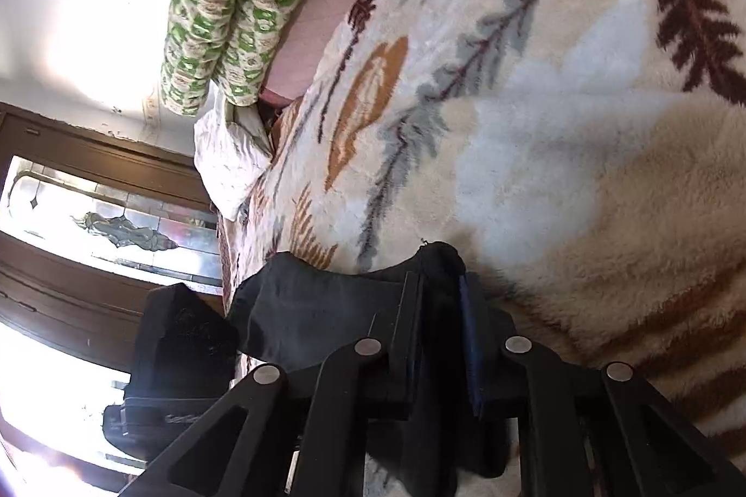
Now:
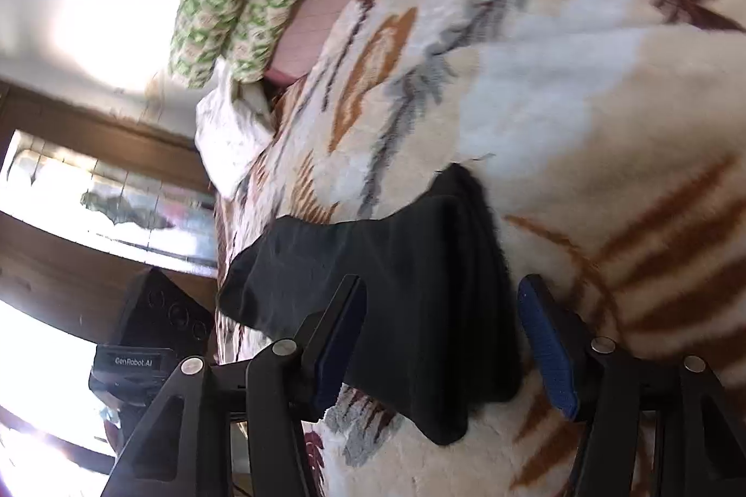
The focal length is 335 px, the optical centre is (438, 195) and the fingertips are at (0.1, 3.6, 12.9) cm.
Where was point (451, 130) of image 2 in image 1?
[447, 190]
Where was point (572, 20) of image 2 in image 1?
[577, 75]
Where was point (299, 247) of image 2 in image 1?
[300, 291]
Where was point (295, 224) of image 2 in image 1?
[294, 265]
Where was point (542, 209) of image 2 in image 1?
[542, 298]
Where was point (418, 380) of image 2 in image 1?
[416, 442]
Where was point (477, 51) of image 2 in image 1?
[473, 107]
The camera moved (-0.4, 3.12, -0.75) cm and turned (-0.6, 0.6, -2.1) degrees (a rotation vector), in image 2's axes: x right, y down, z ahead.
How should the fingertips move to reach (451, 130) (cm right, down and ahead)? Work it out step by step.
Match in image 1: (447, 190)
Lens distortion: small
Corrected for the turn = (447, 190) rotated by (0.6, -0.6, 2.1) degrees = (444, 187)
Shift in y = 187 − 130 = 57 px
Pixels from centre = 187 − 195 = -8 px
Depth = (focal length × move down − pixels from centre × move ahead) ÷ shift = (335 × 3.12 − (-8) × (-0.75)) ÷ 57 = (1045.2 − 6) ÷ 57 = 1039.2 ÷ 57 = 18.2 cm
Right of the camera = (x − centre x) × depth ÷ focal length = (451 − 438) × 18.2 ÷ 335 = 0.7 cm
Down from the camera = (y − centre y) × depth ÷ focal length = (130 − 195) × 18.2 ÷ 335 = -3.5 cm
Offset = (right, down, depth) − fingertips = (0.7, -3.5, 18.2) − (0.1, 3.6, 12.9) = (0.6, -7.1, 5.3) cm
Would the fingertips close on that exact spot? no
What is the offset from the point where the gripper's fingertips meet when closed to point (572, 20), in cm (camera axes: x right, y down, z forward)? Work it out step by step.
Match in image 1: (577, 75)
Lens distortion: too large to triangulate
Depth ≈ 12.6 cm
Right of the camera ≈ 6.0 cm
Down from the camera ≈ -7.8 cm
Offset = (right, down, depth) − fingertips = (6.0, -7.8, 12.6) − (0.1, 3.6, 12.9) = (5.9, -11.4, -0.3) cm
Would the fingertips close on that exact spot? no
